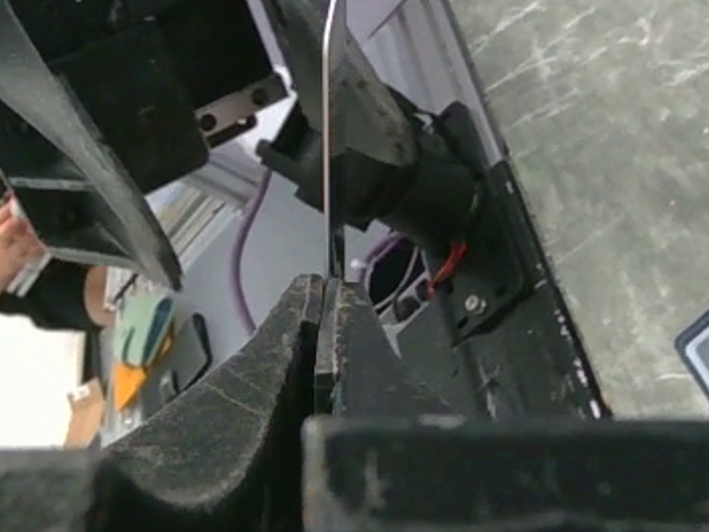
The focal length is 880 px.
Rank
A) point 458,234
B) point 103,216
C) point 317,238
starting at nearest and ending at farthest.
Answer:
1. point 103,216
2. point 458,234
3. point 317,238

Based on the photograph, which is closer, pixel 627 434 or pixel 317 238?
pixel 627 434

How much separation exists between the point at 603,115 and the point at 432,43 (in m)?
0.24

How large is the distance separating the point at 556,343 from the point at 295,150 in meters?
0.19

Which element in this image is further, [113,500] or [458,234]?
[458,234]

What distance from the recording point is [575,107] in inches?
22.40

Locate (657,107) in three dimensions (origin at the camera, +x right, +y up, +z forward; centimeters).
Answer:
(18.0, 9.4, 50.8)

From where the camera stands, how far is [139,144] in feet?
0.89

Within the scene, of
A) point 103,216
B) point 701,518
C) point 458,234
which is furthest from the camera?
point 458,234

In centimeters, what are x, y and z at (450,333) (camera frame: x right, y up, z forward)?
(6.2, -4.3, 57.5)

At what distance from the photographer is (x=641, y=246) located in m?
0.48

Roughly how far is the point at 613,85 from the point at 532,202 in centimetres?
9.0

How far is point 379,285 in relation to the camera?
2.165ft

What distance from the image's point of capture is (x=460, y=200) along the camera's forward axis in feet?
1.91

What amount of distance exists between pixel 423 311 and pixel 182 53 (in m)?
0.36

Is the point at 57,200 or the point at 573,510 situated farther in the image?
the point at 57,200

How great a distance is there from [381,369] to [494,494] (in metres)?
0.06

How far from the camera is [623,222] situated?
19.56 inches

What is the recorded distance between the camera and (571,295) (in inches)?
20.05

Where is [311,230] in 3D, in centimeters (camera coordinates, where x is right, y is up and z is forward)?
(-3.9, 3.3, 79.0)

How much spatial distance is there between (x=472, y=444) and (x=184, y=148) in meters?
0.25

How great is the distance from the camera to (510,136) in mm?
614

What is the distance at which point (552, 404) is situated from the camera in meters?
0.49
